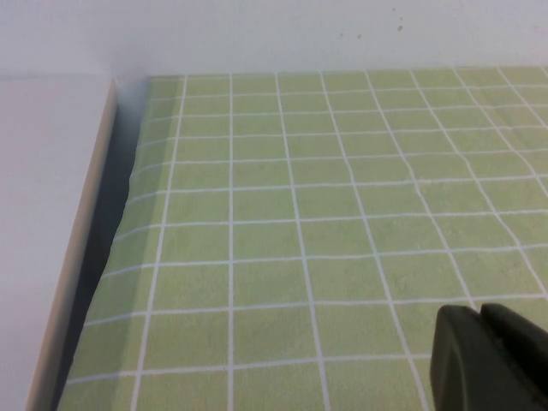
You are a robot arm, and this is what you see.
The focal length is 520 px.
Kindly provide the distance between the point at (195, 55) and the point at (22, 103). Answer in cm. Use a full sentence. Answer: The real-world distance between the point at (195, 55) and the point at (22, 103) is approximately 19.2 cm.
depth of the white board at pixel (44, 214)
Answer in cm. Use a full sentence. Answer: The z-distance from the camera to the white board at pixel (44, 214) is 40.8 cm.
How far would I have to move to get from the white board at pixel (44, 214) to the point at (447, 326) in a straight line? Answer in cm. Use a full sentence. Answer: The white board at pixel (44, 214) and the point at (447, 326) are 37.2 cm apart.
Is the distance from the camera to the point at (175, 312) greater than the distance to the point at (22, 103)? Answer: No.
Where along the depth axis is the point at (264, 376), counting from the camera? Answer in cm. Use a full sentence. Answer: Measured from the camera, the point at (264, 376) is 29.0 cm away.
